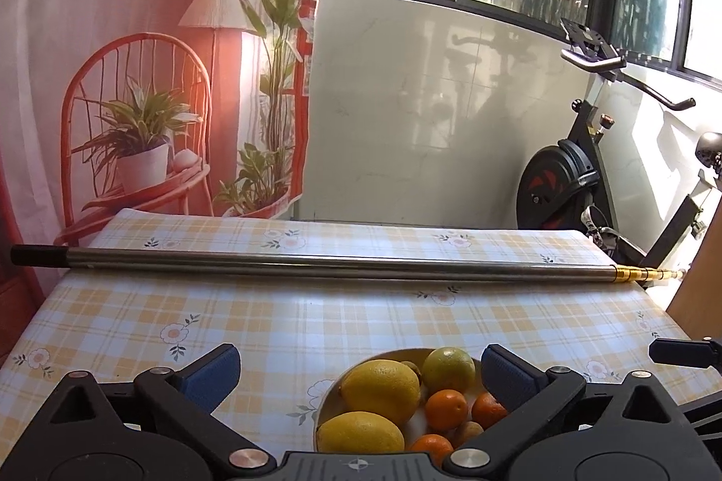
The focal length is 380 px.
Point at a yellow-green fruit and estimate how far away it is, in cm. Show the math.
Pixel: (384, 387)
Edges: (346, 376), (419, 400)
Span in the image = √((419 - 346)² + (400 - 376)²) = 77 px
Physical span ≈ 6.0 cm
Depth = focal length · physical span / span in the image = 380 · 6.0 / 77 = 29.6 cm
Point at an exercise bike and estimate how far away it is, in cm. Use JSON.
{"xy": [562, 192], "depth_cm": 119.7}
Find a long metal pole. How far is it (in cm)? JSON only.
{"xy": [113, 256], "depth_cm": 41.7}
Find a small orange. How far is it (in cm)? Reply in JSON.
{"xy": [445, 410], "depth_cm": 27.7}
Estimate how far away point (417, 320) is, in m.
0.422
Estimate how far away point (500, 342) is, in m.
0.400
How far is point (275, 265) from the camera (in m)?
0.449
